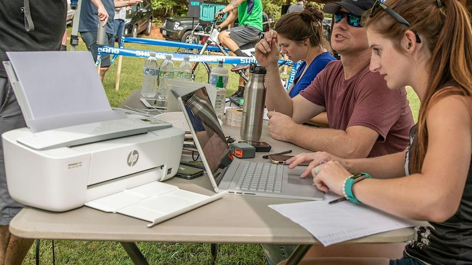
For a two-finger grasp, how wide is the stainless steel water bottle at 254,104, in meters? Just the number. 0.060
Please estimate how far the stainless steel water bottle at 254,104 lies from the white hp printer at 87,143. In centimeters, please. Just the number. 78.1
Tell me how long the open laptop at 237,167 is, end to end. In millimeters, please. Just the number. 461
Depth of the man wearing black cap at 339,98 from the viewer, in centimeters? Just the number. 242.0
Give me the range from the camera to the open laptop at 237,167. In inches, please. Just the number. 73.6
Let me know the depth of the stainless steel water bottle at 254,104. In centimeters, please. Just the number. 218.6
